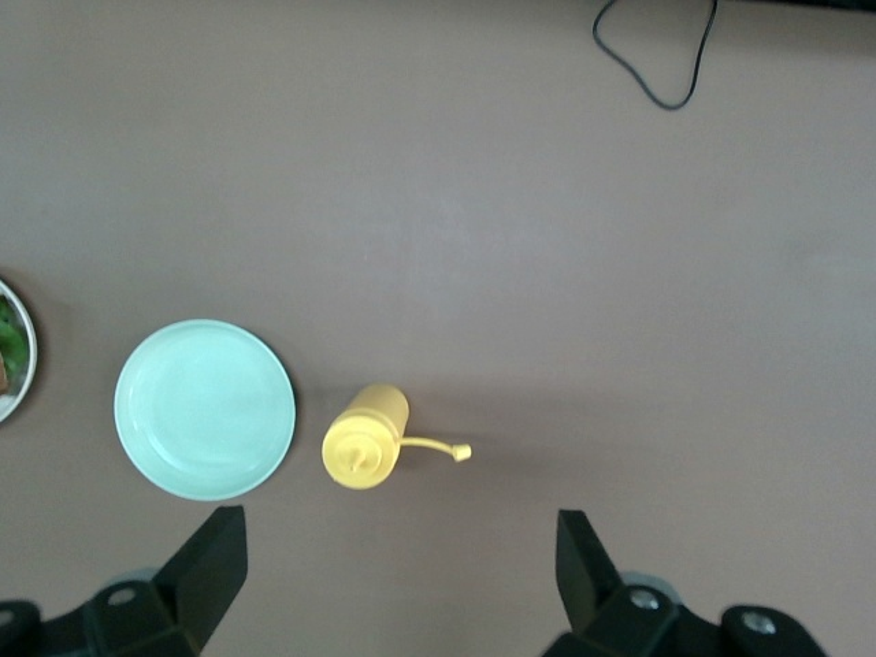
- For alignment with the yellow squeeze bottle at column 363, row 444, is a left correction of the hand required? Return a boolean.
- True
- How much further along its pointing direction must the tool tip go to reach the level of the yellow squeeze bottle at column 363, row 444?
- ~25.9 centimeters
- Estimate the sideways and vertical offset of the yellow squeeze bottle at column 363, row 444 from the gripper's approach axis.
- Left by 5.0 centimeters, down by 6.2 centimeters
